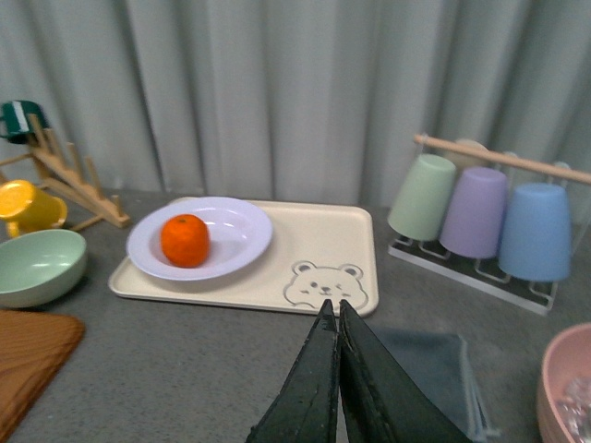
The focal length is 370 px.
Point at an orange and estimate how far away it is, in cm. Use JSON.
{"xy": [183, 234], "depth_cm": 51.9}
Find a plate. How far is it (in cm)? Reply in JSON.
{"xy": [241, 228], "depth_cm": 64.6}
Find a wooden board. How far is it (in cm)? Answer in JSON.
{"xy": [38, 341], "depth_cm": 42.8}
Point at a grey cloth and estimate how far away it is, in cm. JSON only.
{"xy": [434, 359], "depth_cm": 41.1}
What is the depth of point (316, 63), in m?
0.60
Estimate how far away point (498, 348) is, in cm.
43.9
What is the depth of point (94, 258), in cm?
58.7
